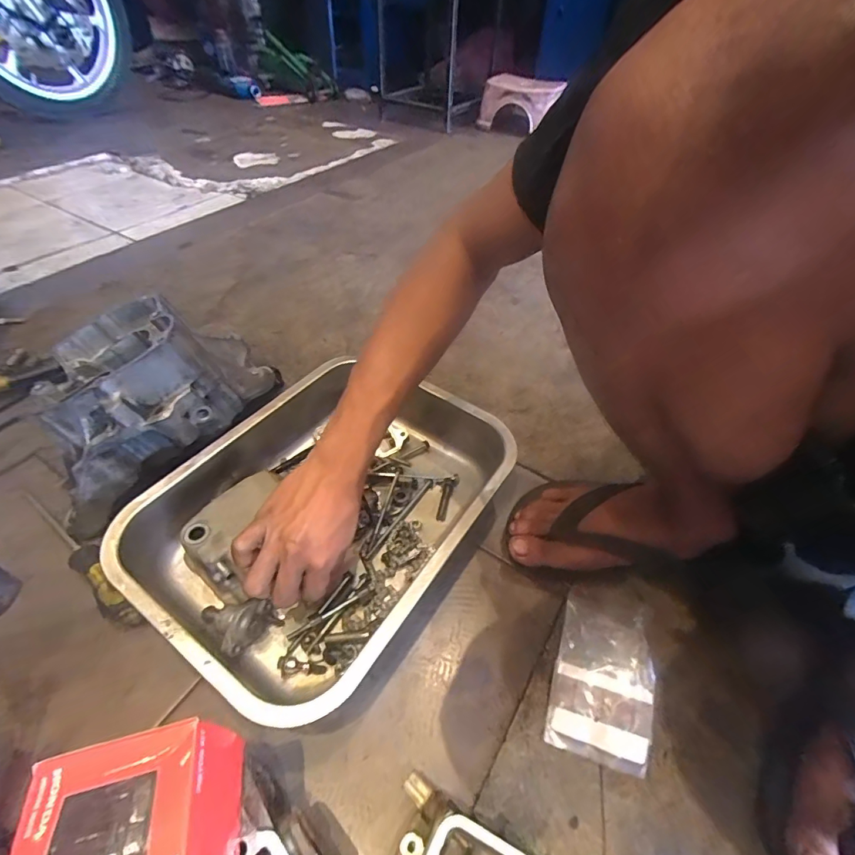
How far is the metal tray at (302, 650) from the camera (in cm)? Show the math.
Edges: (208, 683), (483, 410)
Actual size ~ 40.2 cm
Size in pixels = sqrt((483 - 208)**2 + (683 - 410)**2) = 387 px
Focal length ~ 440 px
Depth = focal length * actual size / size in pixels = 440 * 40.2 / 387 = 45.7 cm
